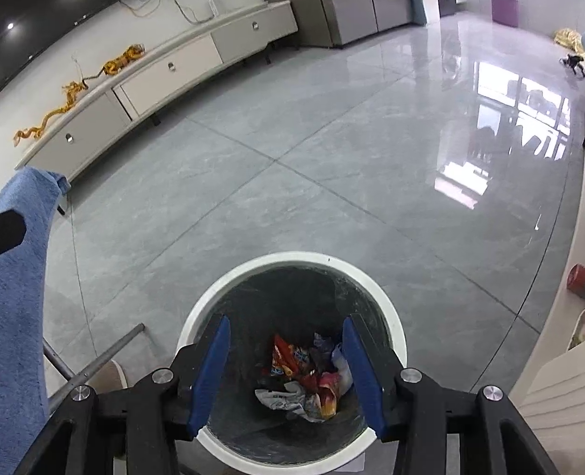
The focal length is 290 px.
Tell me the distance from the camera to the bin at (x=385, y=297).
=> about 27.7 centimeters
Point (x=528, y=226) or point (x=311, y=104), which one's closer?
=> point (x=528, y=226)
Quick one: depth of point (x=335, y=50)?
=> about 150.6 centimeters
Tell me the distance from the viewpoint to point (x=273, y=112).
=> about 112.1 centimeters
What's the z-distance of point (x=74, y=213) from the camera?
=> about 113.3 centimeters
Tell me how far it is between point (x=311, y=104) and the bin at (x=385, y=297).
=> about 100.9 centimeters
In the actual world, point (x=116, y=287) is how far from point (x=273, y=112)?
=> about 89.1 centimeters
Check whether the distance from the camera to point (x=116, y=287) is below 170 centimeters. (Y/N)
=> Y
